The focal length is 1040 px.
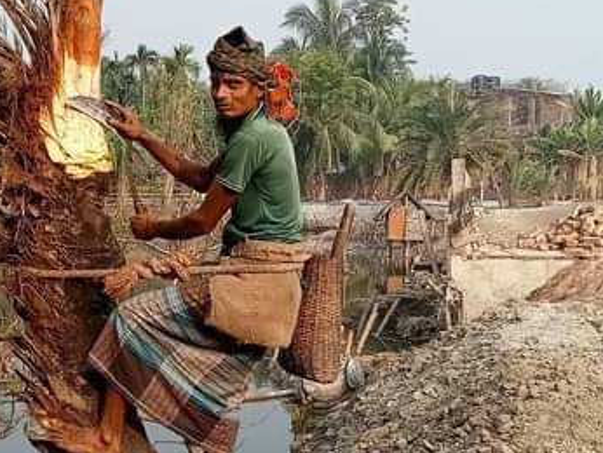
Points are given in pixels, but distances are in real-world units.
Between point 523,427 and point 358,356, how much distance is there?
6032mm

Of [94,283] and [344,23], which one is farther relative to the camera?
[344,23]

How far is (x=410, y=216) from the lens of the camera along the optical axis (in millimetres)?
21855

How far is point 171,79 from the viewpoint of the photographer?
6.15 metres

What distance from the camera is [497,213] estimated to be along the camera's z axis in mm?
24887

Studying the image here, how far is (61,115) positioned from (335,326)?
1.22m

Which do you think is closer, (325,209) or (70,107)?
(70,107)

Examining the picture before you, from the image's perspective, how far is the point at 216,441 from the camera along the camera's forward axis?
3.34 m

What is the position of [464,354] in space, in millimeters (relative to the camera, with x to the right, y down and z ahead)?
(1857, 1479, 12154)

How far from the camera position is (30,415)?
3.20 m

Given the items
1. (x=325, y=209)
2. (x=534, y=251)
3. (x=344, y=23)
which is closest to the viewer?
(x=534, y=251)

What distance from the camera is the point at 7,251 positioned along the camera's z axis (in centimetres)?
320

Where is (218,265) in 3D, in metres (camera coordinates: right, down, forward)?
(-0.26, 0.12, 3.20)

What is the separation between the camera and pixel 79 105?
10.1ft

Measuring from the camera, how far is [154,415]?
3148mm

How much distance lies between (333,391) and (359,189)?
26.8 m

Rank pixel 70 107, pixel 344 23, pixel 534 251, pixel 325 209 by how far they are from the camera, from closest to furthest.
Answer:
pixel 70 107, pixel 534 251, pixel 325 209, pixel 344 23

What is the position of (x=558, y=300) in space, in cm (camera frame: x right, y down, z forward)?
(334, 98, 1407)

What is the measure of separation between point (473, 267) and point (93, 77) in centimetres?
1236

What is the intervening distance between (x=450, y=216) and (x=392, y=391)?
7858mm

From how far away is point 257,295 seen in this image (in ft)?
10.7

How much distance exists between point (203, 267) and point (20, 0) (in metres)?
1.03

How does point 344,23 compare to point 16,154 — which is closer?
point 16,154
